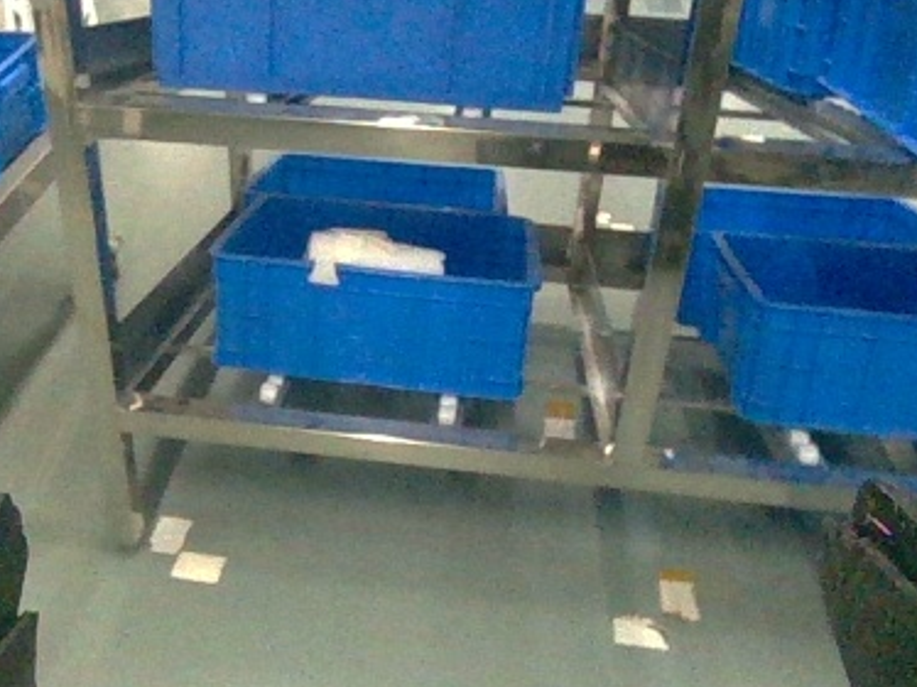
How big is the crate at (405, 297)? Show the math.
True size ~ 40.8 cm
Endpoints: (216, 279), (531, 310)
Size in the image = sqrt((531 - 216)**2 + (310 - 279)**2) = 317 px
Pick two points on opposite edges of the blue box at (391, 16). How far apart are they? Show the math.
True size ~ 45.4 cm
Endpoints: (152, 6), (581, 24)
Size in the image = sqrt((581 - 152)**2 + (24 - 6)**2) = 429 px
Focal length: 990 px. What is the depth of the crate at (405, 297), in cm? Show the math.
Depth = focal length * true size / size in the image = 990 * 40.8 / 317 = 127.4 cm
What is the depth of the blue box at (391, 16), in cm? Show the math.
Depth = focal length * true size / size in the image = 990 * 45.4 / 429 = 104.8 cm
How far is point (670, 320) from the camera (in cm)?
108.5
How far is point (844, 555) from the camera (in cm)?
10.2
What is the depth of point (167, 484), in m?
1.548
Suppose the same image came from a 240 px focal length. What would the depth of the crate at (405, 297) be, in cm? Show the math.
Depth = focal length * true size / size in the image = 240 * 40.8 / 317 = 30.9 cm
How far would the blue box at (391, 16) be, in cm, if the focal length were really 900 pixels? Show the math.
Depth = focal length * true size / size in the image = 900 * 45.4 / 429 = 95.2 cm
